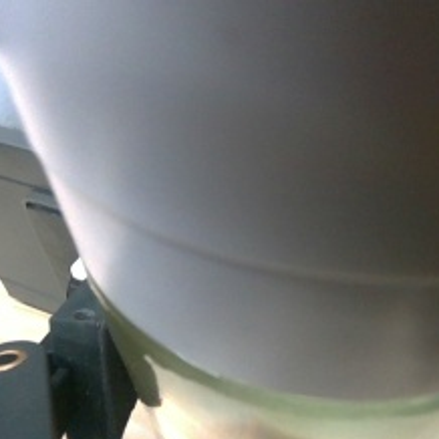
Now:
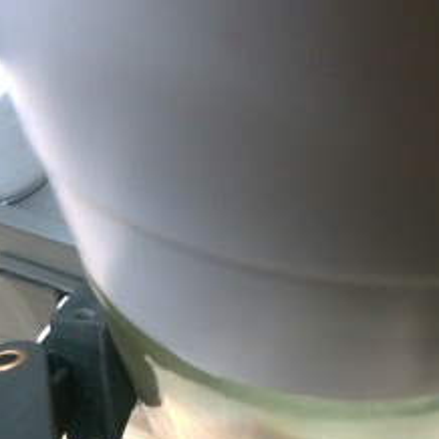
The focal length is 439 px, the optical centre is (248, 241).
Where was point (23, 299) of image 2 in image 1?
[54, 236]
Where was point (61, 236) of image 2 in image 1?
hidden
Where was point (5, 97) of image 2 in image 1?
hidden
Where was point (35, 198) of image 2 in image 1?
hidden
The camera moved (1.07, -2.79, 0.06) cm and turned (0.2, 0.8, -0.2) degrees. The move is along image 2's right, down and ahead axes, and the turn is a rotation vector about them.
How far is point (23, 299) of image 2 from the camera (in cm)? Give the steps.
Match in image 1: (54, 236)
Lens distortion: small
Without the rotation = (54, 236) rotated by (-0.2, -0.8, 0.2) degrees = (47, 237)
Disparity in y = 237 − 299 = -62 px
Pixels from centre = 237 − 241 = -4 px
Depth = (focal length × move down − pixels from centre × move ahead) / disparity = (439 × (-2.79) − (-4) × 0.06) / (-62) = (-1224.81 − (-0.24)) / (-62) = -1224.57 / (-62) = 19.8 cm
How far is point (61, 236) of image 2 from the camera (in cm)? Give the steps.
Match in image 1: hidden, so can't triangulate
Depth ≈ 16.8 cm
